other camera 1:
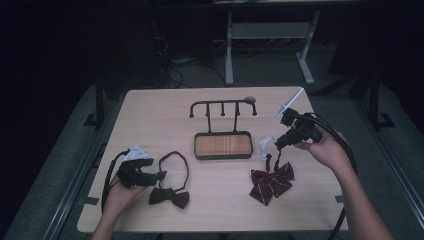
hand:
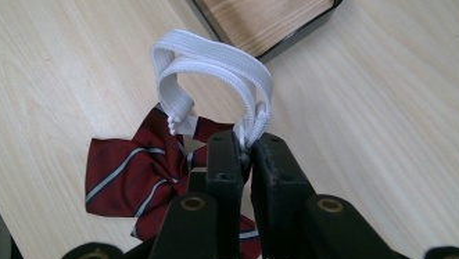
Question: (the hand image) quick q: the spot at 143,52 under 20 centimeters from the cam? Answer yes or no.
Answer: No.

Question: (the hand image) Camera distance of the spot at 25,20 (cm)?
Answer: 25.5 centimeters.

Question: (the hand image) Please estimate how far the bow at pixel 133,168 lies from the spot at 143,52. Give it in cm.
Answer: 9.7 centimeters.

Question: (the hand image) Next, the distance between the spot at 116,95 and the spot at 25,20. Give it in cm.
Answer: 10.9 centimeters.

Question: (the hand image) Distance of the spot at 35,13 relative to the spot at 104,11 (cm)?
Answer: 6.4 centimeters.

